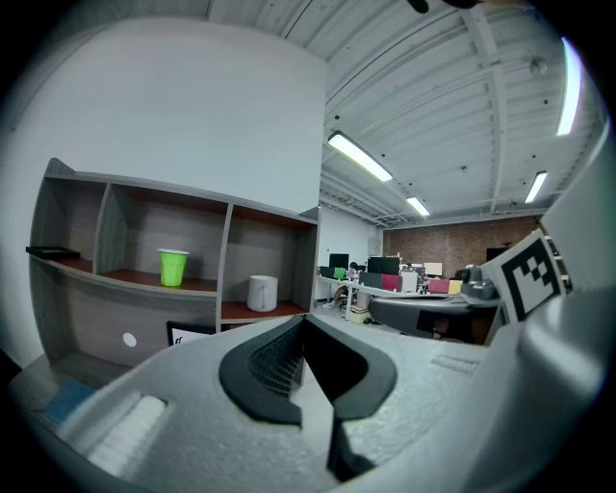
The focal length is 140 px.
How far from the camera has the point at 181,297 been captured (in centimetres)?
33.2

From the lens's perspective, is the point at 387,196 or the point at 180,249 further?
the point at 387,196

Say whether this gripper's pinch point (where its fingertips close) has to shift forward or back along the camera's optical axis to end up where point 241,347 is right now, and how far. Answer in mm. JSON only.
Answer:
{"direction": "back", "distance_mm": 45}

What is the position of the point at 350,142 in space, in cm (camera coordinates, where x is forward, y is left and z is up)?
(140.4, -49.4, 115.2)

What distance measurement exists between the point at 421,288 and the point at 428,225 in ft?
11.643

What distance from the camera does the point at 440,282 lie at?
56.36 inches

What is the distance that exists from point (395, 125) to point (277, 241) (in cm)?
222.5

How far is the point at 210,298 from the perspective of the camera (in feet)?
1.234

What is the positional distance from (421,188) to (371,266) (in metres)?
2.253

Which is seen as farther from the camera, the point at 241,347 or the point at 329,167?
the point at 329,167

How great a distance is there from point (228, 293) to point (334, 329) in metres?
0.428

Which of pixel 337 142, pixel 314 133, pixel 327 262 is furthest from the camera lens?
pixel 327 262

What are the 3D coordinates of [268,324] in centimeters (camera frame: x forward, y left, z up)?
(9.2, 2.7, -5.6)

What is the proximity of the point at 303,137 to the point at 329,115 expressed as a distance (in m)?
1.494

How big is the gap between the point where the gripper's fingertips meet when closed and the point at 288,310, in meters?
0.343

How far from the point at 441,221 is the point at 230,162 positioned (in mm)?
5760

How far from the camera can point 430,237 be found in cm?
398.1

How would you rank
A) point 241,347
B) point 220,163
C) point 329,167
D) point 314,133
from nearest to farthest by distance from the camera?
point 241,347 < point 220,163 < point 314,133 < point 329,167

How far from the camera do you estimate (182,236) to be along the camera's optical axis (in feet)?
1.127

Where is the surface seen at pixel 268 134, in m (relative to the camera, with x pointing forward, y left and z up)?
(0.487, 0.155, 0.442)

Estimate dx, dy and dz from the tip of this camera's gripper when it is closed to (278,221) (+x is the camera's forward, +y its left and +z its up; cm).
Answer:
(33.5, 9.6, 12.6)

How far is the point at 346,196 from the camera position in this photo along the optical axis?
12.301ft

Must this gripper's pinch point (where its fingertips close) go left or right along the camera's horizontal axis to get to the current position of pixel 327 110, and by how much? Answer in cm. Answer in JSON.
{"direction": "right", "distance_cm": 24.9}

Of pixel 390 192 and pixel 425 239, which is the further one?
pixel 425 239

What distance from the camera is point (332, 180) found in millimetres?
2901

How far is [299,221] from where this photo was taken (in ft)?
1.395

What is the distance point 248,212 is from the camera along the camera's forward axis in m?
0.366
